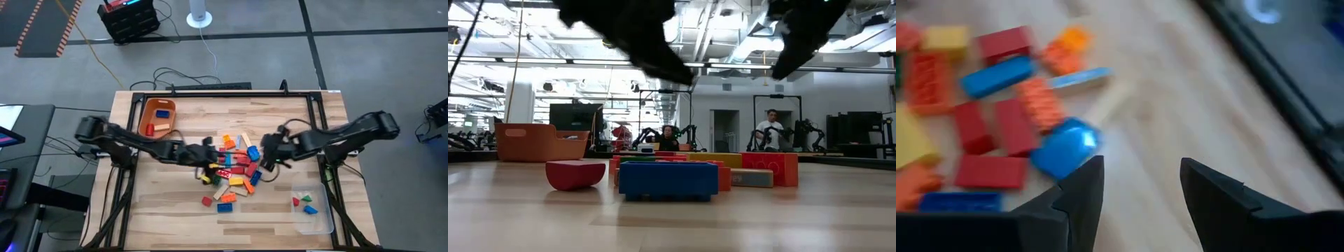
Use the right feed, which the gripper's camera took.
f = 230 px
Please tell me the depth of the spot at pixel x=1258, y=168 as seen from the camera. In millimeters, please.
322 millimeters from the camera.

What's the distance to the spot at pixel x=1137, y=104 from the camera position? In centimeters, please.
The depth is 30.9 centimeters.

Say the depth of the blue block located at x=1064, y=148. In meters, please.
Around 0.235 meters.

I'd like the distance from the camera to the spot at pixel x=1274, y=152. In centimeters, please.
Around 33.8 centimeters.

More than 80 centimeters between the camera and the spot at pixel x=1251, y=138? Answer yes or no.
No.

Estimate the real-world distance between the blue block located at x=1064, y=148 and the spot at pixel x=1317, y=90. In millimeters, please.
That's roughly 450 millimeters.

